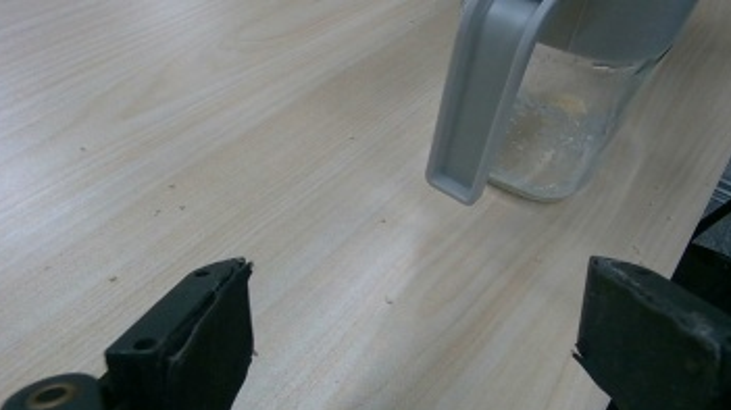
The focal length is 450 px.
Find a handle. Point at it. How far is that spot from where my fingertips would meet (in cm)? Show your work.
Where the fingertips would meet: at (419, 279), depth ≈ 11.4 cm
Handle: at (502, 23), depth ≈ 12.8 cm
Forward = object depth - fingertip depth = 12.8 - 11.4 = 1.4 cm
Right of the fingertips ≈ 2.5 cm
Down from the fingertips ≈ -7.2 cm
Straight-line distance = √(forward² + right² + down²) = √(1.4² + 2.5² + (-7.2)²) = 7.7 cm
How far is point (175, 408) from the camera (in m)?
0.064
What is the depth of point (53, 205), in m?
0.185
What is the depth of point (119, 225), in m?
0.181
